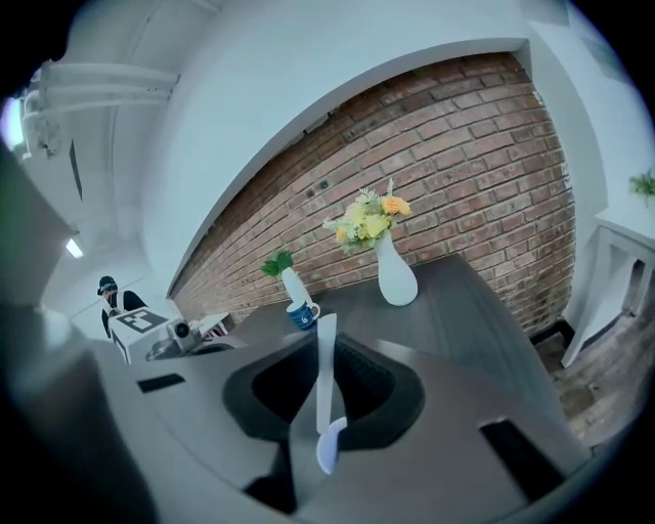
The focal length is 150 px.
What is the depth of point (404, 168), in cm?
46.5
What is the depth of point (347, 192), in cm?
57.3
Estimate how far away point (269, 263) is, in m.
0.629
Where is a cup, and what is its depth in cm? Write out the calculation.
Pixel: (299, 311)
Edge pixels: (293, 322), (313, 303)
Apparent span = sqrt((313 - 293)^2 + (322 - 303)^2) = 28 px
Actual span ≈ 9.5 cm
Distance = focal length * actual span / apparent span = 150 * 9.5 / 28 = 50.9 cm
